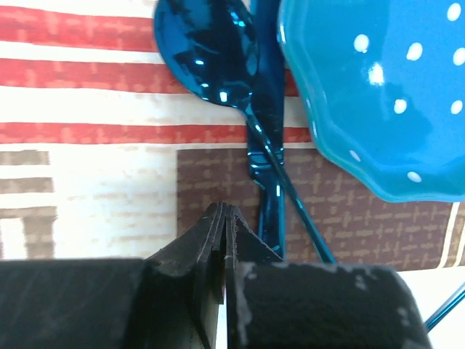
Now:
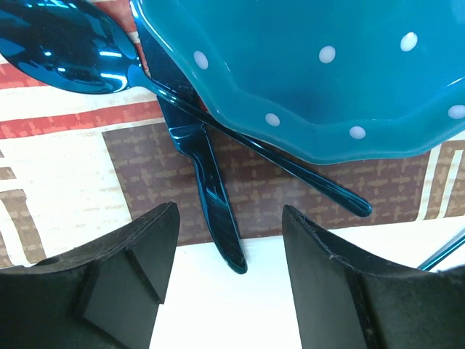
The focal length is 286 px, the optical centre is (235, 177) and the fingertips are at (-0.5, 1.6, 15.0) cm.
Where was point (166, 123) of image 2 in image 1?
[247, 148]
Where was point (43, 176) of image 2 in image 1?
[90, 193]
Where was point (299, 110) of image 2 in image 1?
[371, 151]
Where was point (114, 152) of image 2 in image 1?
[182, 173]
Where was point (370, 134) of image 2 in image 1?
[425, 179]
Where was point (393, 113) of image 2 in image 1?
[443, 161]
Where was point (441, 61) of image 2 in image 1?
out of view
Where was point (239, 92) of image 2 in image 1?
[333, 127]
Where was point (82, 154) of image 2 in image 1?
[146, 171]
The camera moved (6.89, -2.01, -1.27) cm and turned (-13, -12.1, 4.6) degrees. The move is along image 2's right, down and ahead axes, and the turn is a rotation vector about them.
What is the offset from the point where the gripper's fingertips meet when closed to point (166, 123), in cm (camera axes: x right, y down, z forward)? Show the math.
Same point in image 1: (247, 148)
Lens distortion: small
With the camera's turn undone = (247, 148) rotated by (13, 12.1, -4.6) degrees = (306, 74)
Disparity in x = 306 - 166 = 140 px
Pixels from centre = 306 - 235 = 71 px
Depth = (focal length * move right - pixels from centre * move ahead) / disparity = (286 * 6.89 - 71 * (-1.27)) / 140 = (1970.54 - (-90.17)) / 140 = 2060.71 / 140 = 14.7 cm
Right of the camera = (x - centre x) * depth / focal length = (166 - 235) * 14.7 / 286 = -3.5 cm
Down from the camera = (y - centre y) * depth / focal length = (123 - 177) * 14.7 / 286 = -2.8 cm
Offset = (right, down, depth) - fingertips = (-3.5, -2.8, 14.7) - (-0.5, 1.6, 15.0) = (-3.0, -4.4, -0.3) cm
Is that point where the fingertips would close? no
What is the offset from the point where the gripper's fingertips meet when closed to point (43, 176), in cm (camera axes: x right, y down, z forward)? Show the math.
Same point in image 1: (90, 193)
Lens distortion: small
With the camera's turn undone = (90, 193) rotated by (13, 12.1, -4.6) degrees = (158, 137)
Disparity in x = 158 - 43 = 115 px
Pixels from centre = 158 - 235 = -77 px
Depth = (focal length * move right - pixels from centre * move ahead) / disparity = (286 * 6.89 - (-77) * (-1.27)) / 115 = (1970.54 - 97.79) / 115 = 1872.75 / 115 = 16.3 cm
Right of the camera ≈ -11.1 cm
Down from the camera ≈ -0.1 cm
Offset = (right, down, depth) - fingertips = (-11.1, -0.1, 16.3) - (-0.5, 1.6, 15.0) = (-10.6, -1.7, 1.3) cm
Is that point where the fingertips would close? no
